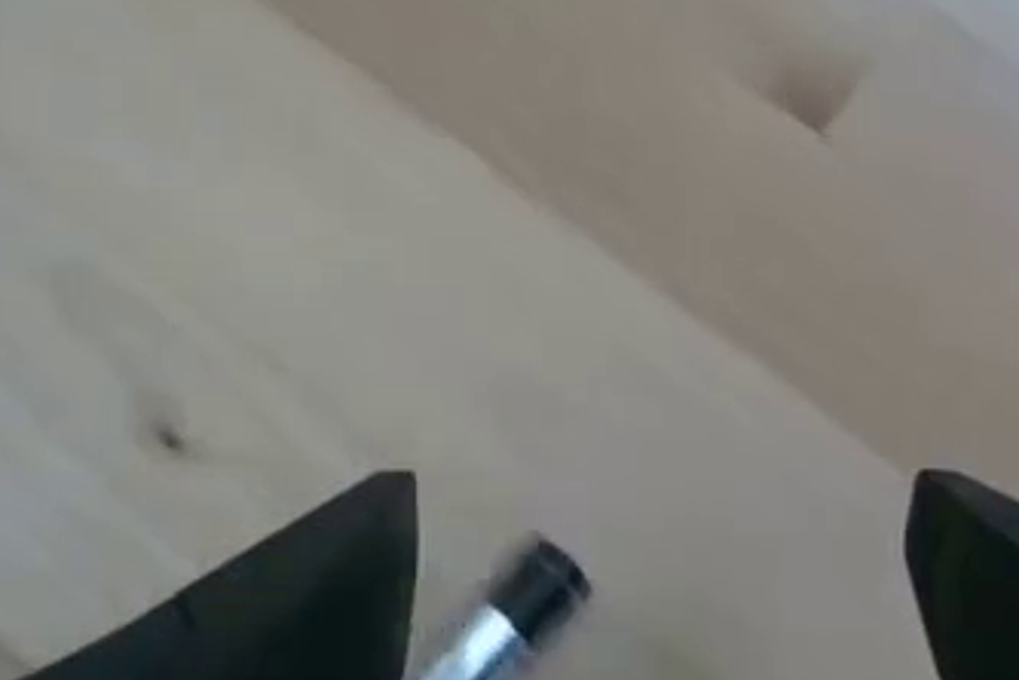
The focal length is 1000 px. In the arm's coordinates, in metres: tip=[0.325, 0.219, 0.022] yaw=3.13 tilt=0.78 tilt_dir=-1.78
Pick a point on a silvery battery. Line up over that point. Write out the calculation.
Silvery battery: at (497, 623)
Going straight down, the gripper lands at: (603, 570)
Error right in the image ≈ -0.016 m
Error up in the image ≈ -0.008 m
Image right, in the arm's axes = (cos(yaw), sin(yaw)) = (cos(3.13), sin(3.13)) = (-1.000, 0.012)
Image up, in the arm's axes = (-sin(yaw), cos(yaw)) = (-0.012, -1.000)
Move = error right * image right + error up * image up = -0.016 * (-1.000, 0.012) + (-0.008) * (-0.012, -1.000) = (0.016, 0.008) m
Target = tip + move = (0.325, 0.219) + (0.016, 0.008) = (0.341, 0.227) m
Distance to move = sqrt(0.016^2 + 0.008^2) = 0.018 m
Lined up to begin with (within 0.02 m)? 0.018 < 0.02, so yes
